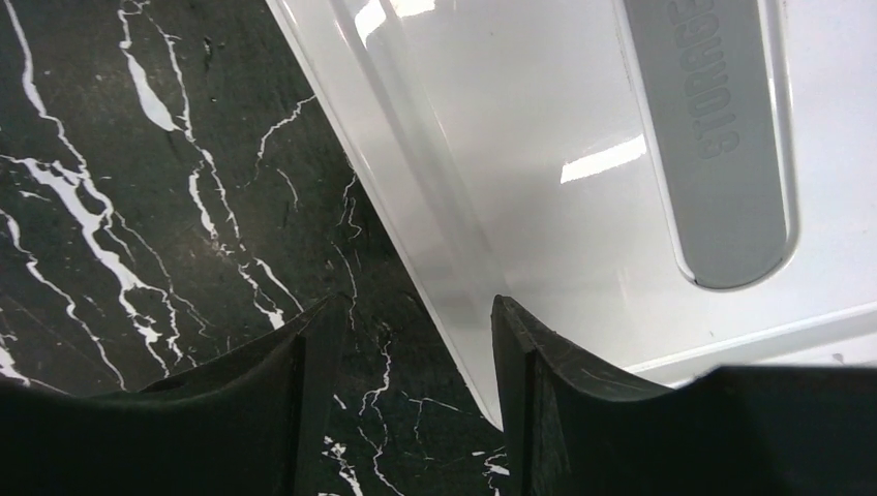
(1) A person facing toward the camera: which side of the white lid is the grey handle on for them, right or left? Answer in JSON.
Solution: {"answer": "left"}
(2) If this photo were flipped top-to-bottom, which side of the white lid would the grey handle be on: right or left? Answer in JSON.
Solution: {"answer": "right"}
